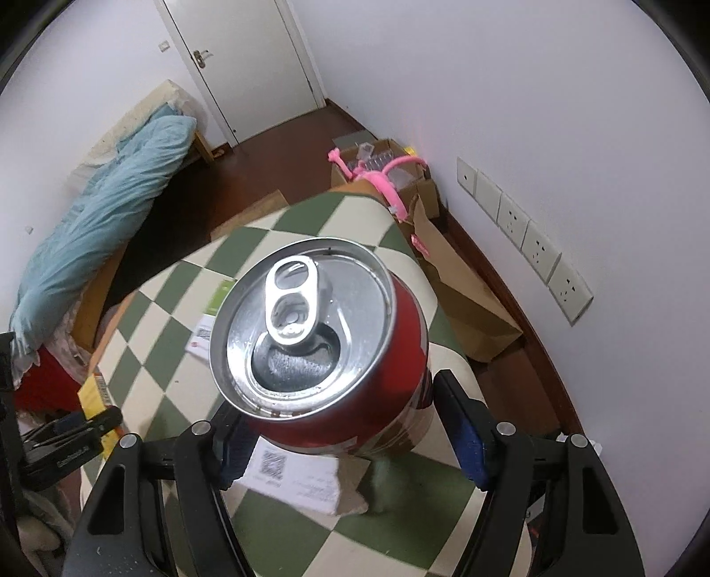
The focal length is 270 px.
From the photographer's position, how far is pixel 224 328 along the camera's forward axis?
0.290 ft

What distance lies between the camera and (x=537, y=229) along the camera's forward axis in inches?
15.52

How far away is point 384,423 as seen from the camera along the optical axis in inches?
2.97

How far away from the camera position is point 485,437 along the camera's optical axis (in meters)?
0.068

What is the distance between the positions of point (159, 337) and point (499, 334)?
0.629 metres

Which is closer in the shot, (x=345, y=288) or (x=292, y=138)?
(x=345, y=288)

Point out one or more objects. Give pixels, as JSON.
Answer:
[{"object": "opened red drink can", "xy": [320, 329]}, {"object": "yellow box", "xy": [96, 391]}, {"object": "cardboard box", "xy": [423, 198]}]

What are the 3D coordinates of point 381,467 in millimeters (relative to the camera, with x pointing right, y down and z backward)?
(19, 114, -164)

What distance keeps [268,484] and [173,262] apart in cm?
139.6

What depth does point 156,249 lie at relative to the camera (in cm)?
134.1

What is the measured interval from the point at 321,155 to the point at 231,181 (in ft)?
2.018

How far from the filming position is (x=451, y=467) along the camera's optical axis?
15.3 cm

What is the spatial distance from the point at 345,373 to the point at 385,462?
0.446 feet

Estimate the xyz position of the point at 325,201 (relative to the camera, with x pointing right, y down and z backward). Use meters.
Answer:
(-0.037, -0.129, -0.339)

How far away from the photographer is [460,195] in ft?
2.139

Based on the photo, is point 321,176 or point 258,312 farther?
point 321,176

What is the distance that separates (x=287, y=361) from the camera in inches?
2.95

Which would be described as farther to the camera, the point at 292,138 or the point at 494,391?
the point at 292,138
